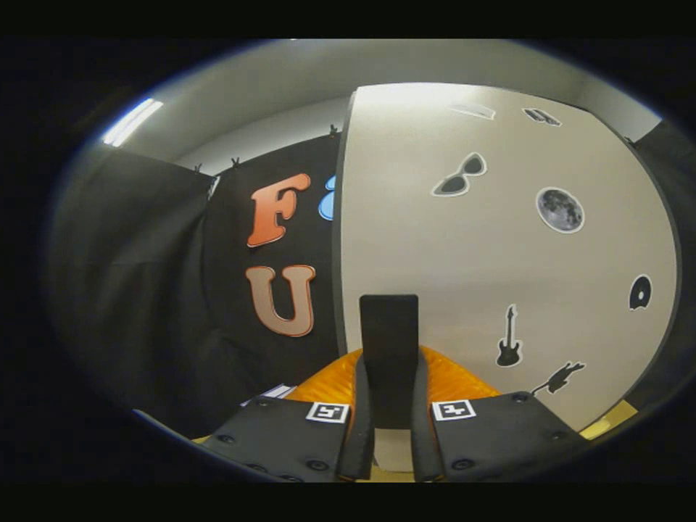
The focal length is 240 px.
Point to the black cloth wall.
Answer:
[140, 276]

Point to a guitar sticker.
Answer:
(508, 338)

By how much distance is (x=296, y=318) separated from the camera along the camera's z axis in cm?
74.1

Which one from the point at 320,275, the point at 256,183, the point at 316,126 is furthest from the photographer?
the point at 316,126

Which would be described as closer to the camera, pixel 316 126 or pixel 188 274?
pixel 188 274

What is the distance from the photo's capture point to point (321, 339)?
2.280 feet

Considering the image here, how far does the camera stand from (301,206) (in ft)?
2.615

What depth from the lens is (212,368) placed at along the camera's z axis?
0.803 m

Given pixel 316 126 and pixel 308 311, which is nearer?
pixel 308 311

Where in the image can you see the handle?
(388,327)

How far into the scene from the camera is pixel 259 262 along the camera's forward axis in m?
0.839

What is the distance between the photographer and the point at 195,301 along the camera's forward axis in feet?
2.905

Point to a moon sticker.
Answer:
(560,210)

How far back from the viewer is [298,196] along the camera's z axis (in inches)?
32.06

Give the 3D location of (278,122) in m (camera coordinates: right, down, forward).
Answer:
(-0.759, -1.546, 1.903)

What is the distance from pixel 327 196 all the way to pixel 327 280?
0.314 m

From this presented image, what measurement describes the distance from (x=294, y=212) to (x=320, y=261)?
0.777 feet

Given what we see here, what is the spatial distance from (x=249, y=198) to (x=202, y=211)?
0.338m

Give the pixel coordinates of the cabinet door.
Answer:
[502,240]

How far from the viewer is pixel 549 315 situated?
14.2cm

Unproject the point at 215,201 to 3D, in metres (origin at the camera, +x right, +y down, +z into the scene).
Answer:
(-0.691, -0.348, 1.048)

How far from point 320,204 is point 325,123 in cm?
146.6

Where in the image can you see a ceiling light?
(133, 121)
